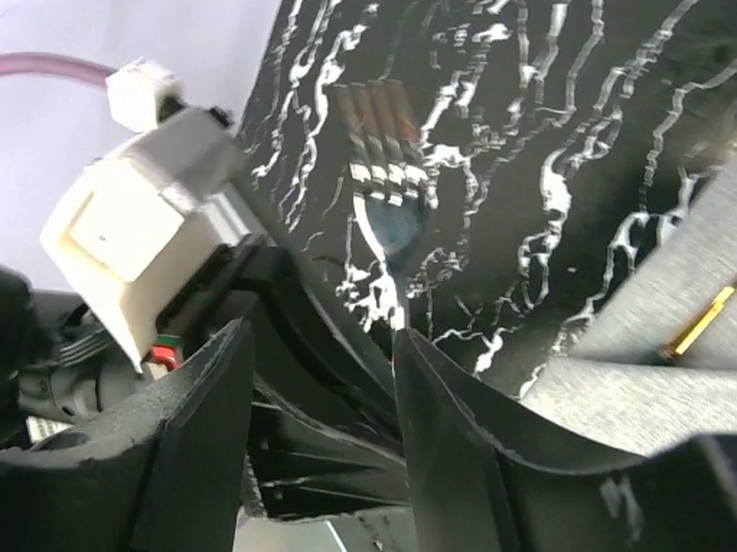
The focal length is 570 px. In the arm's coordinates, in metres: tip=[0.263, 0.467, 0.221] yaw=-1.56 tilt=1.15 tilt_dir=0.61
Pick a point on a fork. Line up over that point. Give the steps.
Fork: at (380, 172)
Where the gripper would land: (634, 298)
Error right in the image ~ -0.187 m
Error up in the image ~ 0.083 m
Image right, in the arm's axes = (cos(yaw), sin(yaw)) = (cos(-1.56), sin(-1.56)) = (0.011, -1.000)
Image up, in the arm's axes = (-sin(yaw), cos(yaw)) = (1.000, 0.011)
Move = error right * image right + error up * image up = -0.187 * (0.011, -1.000) + 0.083 * (1.000, 0.011) = (0.081, 0.188) m
Goal = tip + move = (0.263, 0.467) + (0.081, 0.188) = (0.344, 0.655) m
Distance to move = sqrt(0.081**2 + 0.188**2) = 0.205 m
Lined up before moving (within 0.02 m)? 0.205 >= 0.02, so no
